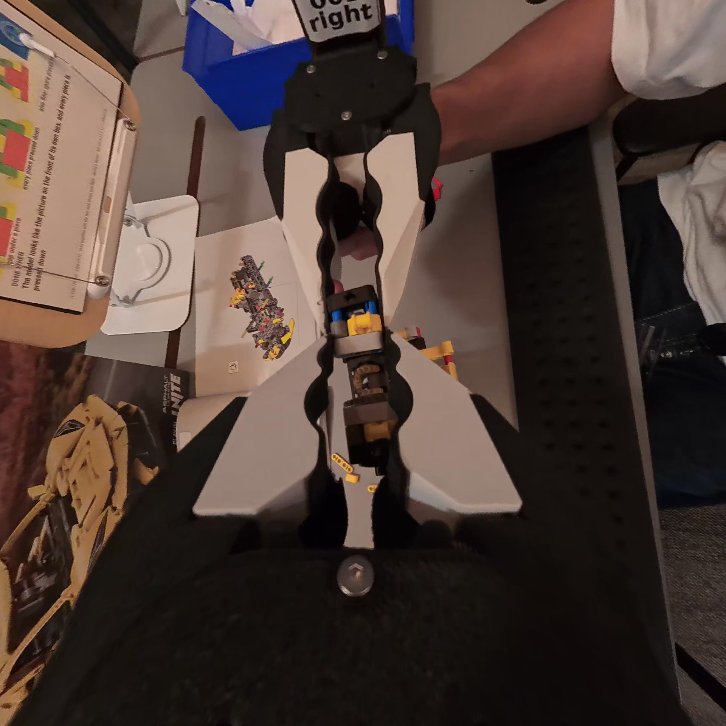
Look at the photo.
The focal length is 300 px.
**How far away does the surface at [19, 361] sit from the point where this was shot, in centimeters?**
Estimated at 26.2 cm.

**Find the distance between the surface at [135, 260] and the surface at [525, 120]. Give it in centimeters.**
Around 55.7 cm, point to point.

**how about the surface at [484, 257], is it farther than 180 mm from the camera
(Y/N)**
Y.

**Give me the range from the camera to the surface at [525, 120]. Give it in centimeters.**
It's 29.5 cm away.

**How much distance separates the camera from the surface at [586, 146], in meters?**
I'd estimate 0.343 m.

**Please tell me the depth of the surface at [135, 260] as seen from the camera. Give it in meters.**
Close to 0.484 m.

